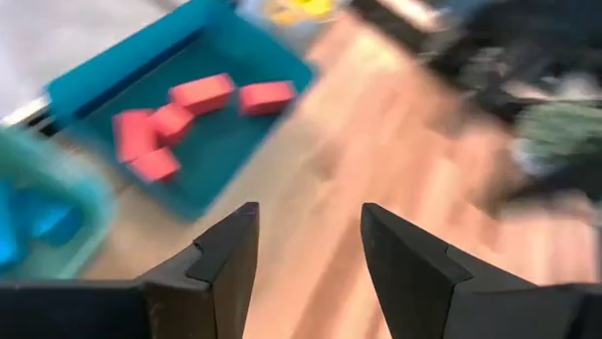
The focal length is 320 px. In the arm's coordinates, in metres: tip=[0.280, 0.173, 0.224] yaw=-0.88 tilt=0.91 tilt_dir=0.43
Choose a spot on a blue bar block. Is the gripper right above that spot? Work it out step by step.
Blue bar block: at (2, 249)
Going straight down, the gripper lands at: (219, 300)
Error right in the picture ~ -0.181 m
Error up in the picture ~ 0.029 m
Picture right, in the arm's axes = (cos(yaw), sin(yaw)) = (cos(-0.88), sin(-0.88)) = (0.637, -0.771)
Picture up, in the arm's axes = (-sin(yaw), cos(yaw)) = (0.771, 0.637)
Move = error right * picture right + error up * picture up = -0.181 * (0.637, -0.771) + 0.029 * (0.771, 0.637) = (-0.093, 0.158) m
Target = tip + move = (0.280, 0.173) + (-0.093, 0.158) = (0.187, 0.331) m
Distance to move = sqrt((-0.093)**2 + 0.158**2) = 0.183 m
Lined up (within 0.02 m)? 0.183 >= 0.02, so no
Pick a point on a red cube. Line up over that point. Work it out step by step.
Red cube: at (203, 94)
Going straight down, the gripper lands at: (219, 300)
Error right in the picture ~ -0.047 m
Error up in the picture ~ 0.218 m
Picture right, in the arm's axes = (cos(yaw), sin(yaw)) = (cos(-0.88), sin(-0.88)) = (0.637, -0.771)
Picture up, in the arm's axes = (-sin(yaw), cos(yaw)) = (0.771, 0.637)
Move = error right * picture right + error up * picture up = -0.047 * (0.637, -0.771) + 0.218 * (0.771, 0.637) = (0.138, 0.175) m
Target = tip + move = (0.280, 0.173) + (0.138, 0.175) = (0.418, 0.348) m
Distance to move = sqrt(0.138**2 + 0.175**2) = 0.223 m
Lined up to begin with (within 0.02 m)? 0.223 >= 0.02, so no
